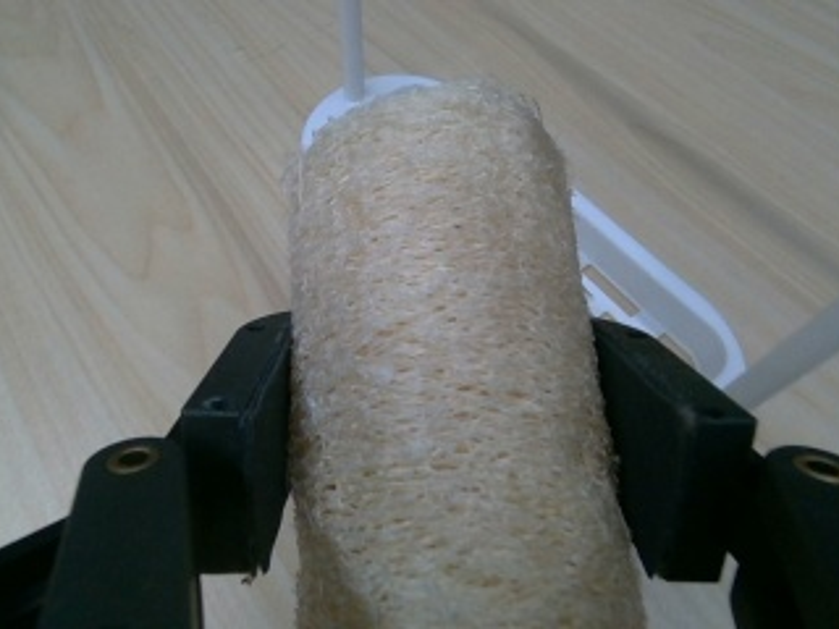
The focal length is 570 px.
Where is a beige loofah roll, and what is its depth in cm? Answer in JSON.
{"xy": [462, 530], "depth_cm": 6.5}
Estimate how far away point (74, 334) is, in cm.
17.7
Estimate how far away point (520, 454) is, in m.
0.068
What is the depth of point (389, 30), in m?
0.254
